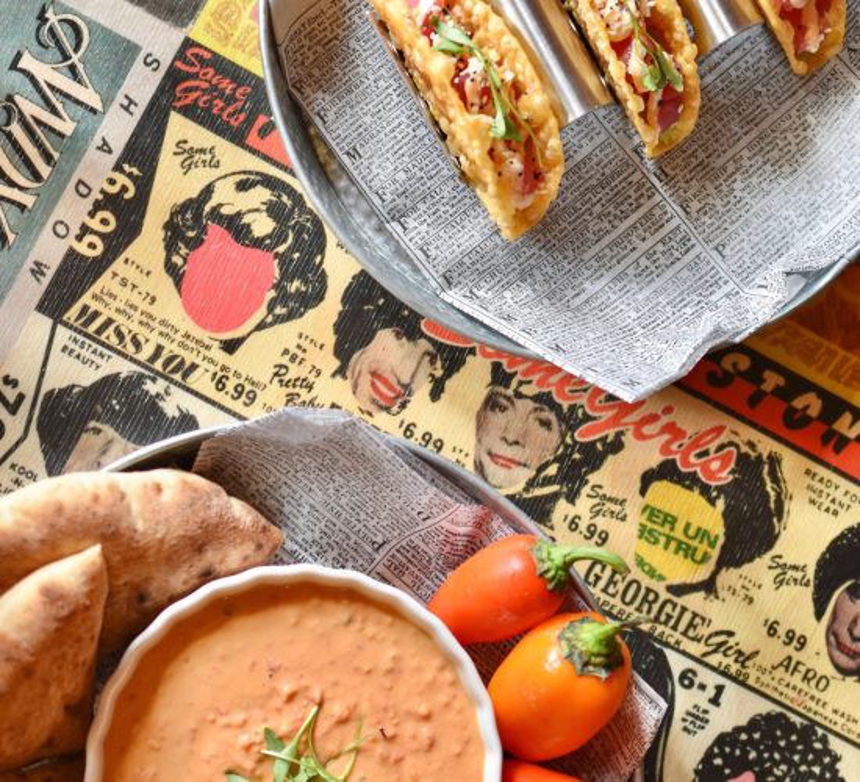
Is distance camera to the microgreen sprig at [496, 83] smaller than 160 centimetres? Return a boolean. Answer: true
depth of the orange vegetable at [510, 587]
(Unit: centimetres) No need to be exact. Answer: It's roughly 63 centimetres from the lens.
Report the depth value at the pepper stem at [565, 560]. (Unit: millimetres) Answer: Depth: 632 millimetres.
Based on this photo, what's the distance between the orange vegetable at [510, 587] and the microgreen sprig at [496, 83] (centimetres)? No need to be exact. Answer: Around 17 centimetres, point to point.
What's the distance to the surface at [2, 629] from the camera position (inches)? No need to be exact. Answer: It's roughly 23 inches from the lens.
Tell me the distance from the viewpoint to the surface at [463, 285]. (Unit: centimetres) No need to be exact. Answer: Roughly 70 centimetres.
